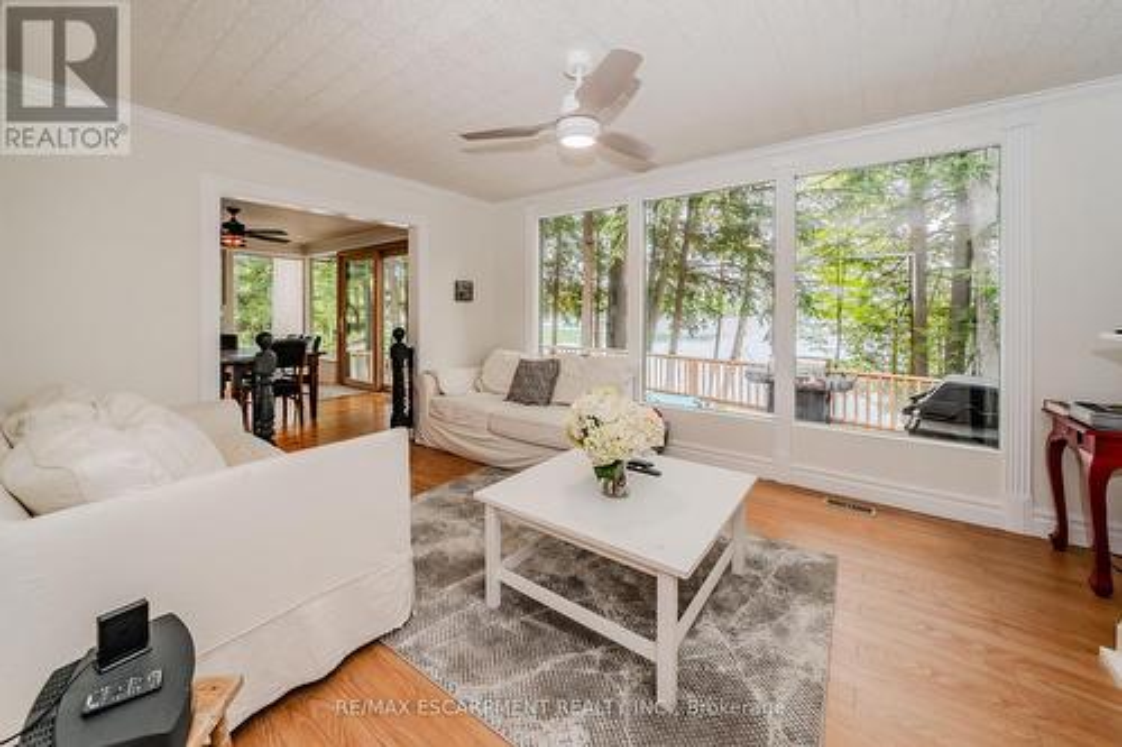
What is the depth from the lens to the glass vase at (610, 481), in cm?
200.6
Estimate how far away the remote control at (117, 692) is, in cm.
80.8
